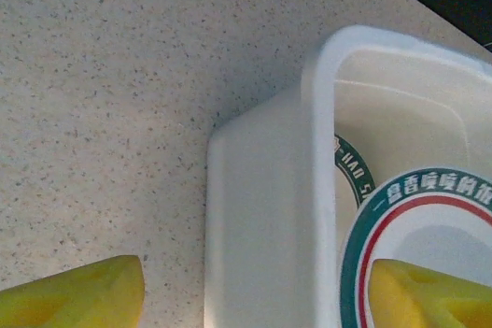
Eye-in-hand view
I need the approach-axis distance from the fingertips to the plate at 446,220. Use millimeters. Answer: I'd say 138 millimeters.
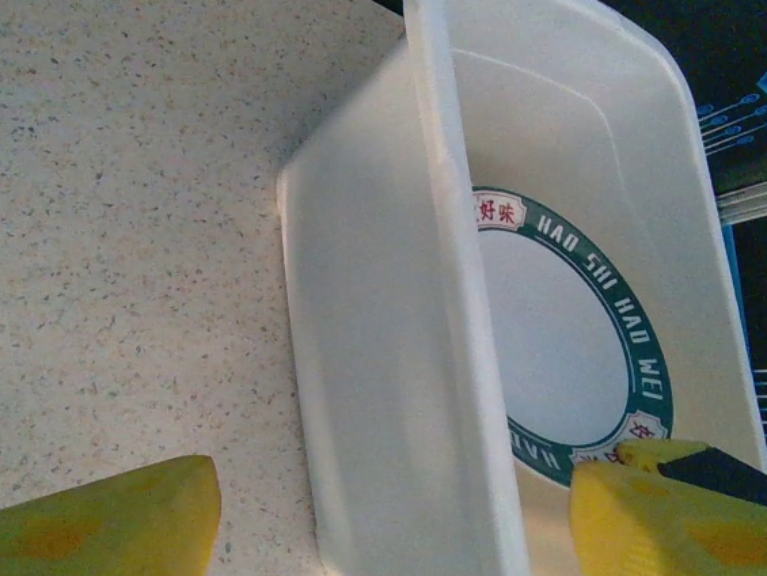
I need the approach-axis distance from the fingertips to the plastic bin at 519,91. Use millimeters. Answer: I'd say 287 millimeters.
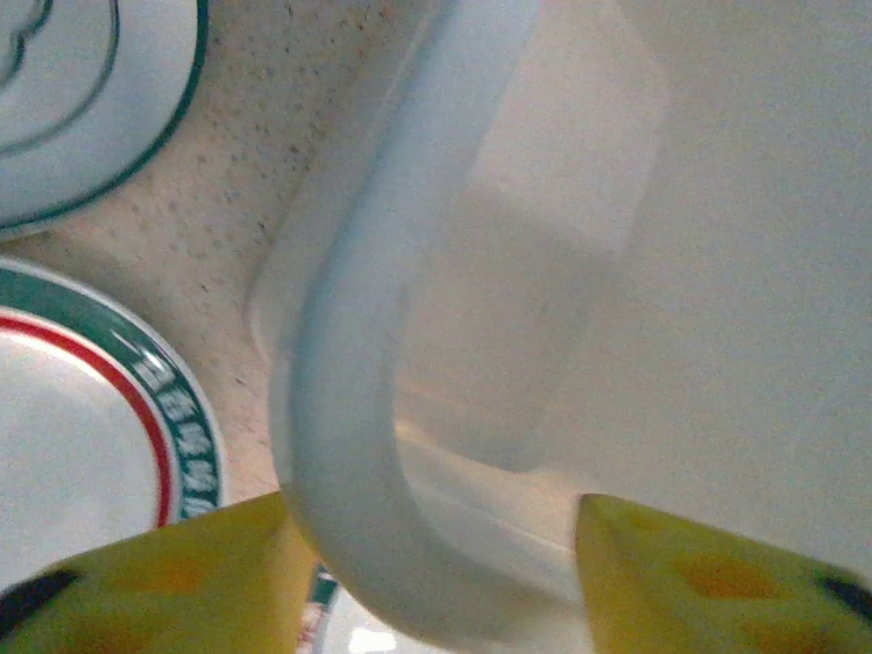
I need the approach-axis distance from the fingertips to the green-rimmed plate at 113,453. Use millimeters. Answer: I'd say 93 millimeters.
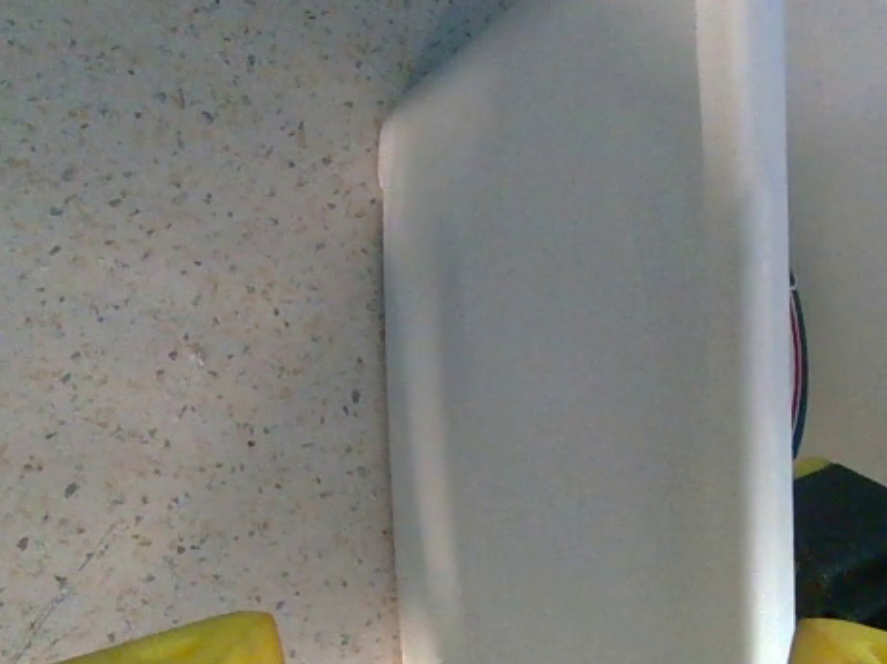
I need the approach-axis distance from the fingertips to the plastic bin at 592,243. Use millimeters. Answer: I'd say 98 millimeters.
